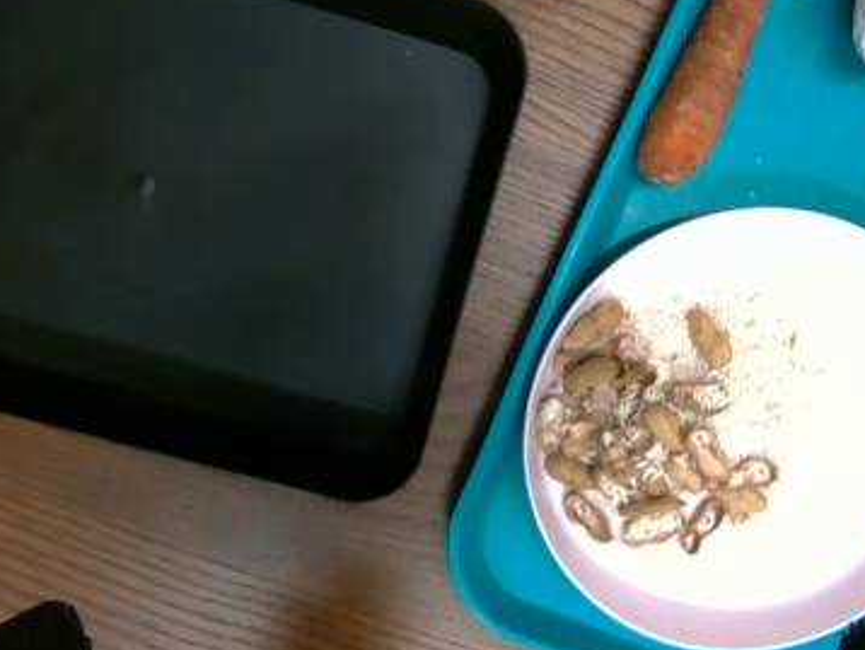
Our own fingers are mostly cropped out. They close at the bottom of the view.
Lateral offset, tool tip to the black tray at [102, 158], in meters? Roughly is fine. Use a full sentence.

The lateral move that lines the hand up with the black tray at [102, 158] is 0.14 m left.

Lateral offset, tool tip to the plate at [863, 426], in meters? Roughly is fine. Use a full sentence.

The lateral move that lines the hand up with the plate at [863, 426] is 0.17 m right.

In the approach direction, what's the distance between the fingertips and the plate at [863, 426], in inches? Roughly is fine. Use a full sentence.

To be level with the plate at [863, 426], the gripper must still advance 9 in.

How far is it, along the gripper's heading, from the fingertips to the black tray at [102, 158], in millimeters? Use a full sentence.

The approach-axis offset between the TCP and the black tray at [102, 158] is 239 mm.

